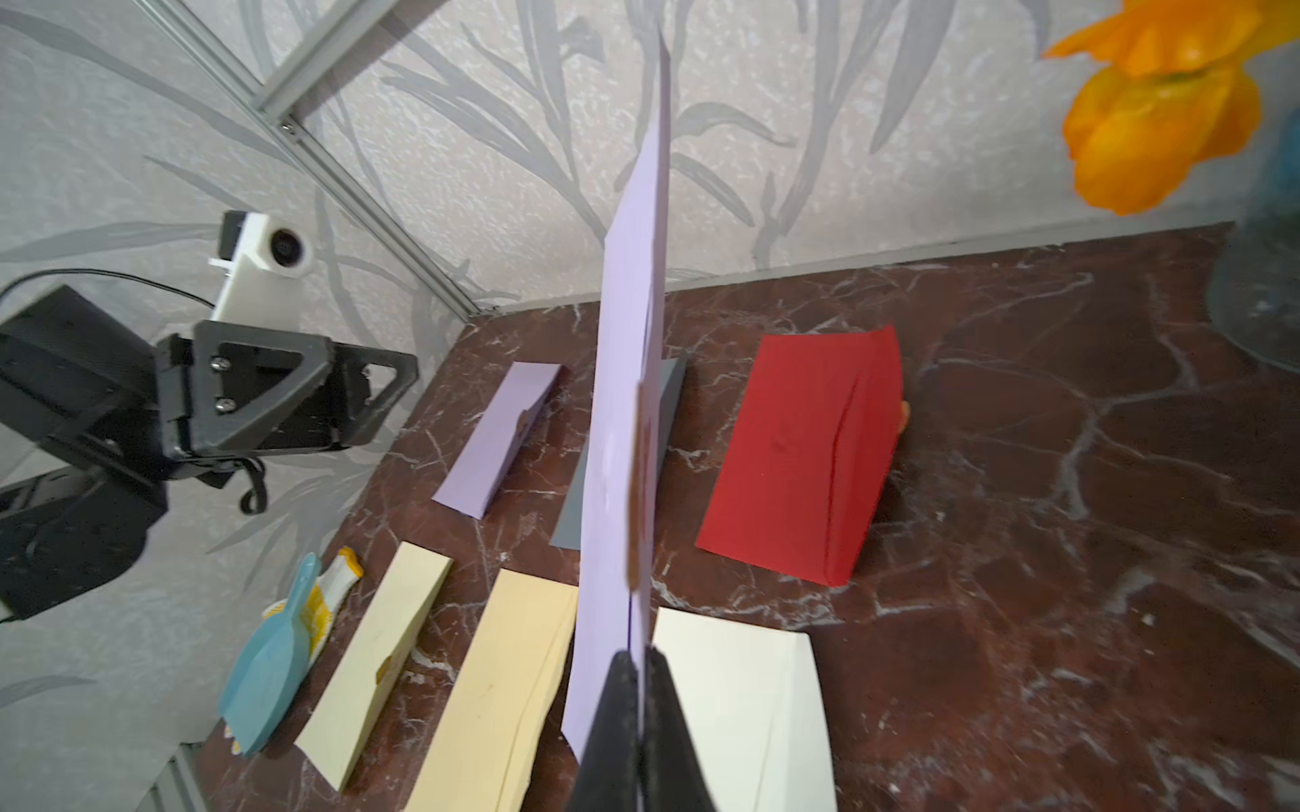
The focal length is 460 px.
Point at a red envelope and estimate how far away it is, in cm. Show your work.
Location: (806, 469)
Edge pixels: (771, 569), (848, 333)
Size in the image = sqrt((848 - 771)**2 + (569 - 333)**2) = 248 px
Actual size ~ 21.8 cm
Depth = focal length * actual size / size in the image = 460 * 21.8 / 248 = 40.4 cm
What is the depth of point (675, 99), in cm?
45.2
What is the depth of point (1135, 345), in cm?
31.4
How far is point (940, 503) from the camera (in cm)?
32.1
